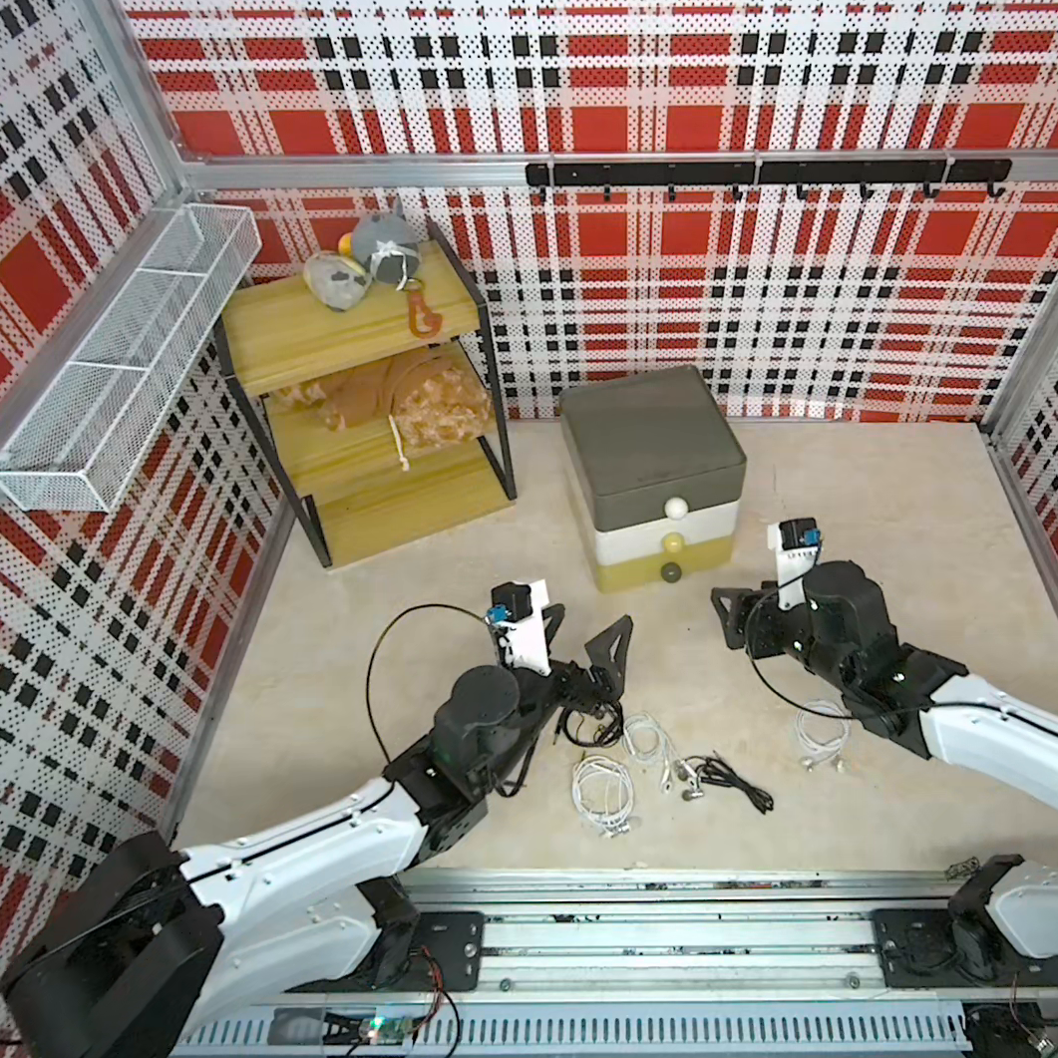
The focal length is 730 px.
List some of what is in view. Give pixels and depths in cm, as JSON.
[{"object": "grey top drawer", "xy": [650, 444], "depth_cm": 92.4}, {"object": "orange carabiner toy", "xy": [425, 324], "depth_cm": 86.8}, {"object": "black earphones", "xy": [711, 772], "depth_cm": 86.6}, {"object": "brown plush bear", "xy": [435, 400], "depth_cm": 90.0}, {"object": "white wire mesh basket", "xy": [79, 447], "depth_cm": 69.8}, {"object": "grey plush toy", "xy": [388, 247], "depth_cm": 87.6}]
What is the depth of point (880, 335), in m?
1.166
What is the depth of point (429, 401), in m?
0.902
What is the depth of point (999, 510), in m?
1.139
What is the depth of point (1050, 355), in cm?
111.6
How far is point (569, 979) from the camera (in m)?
0.740
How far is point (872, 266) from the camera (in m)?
1.056
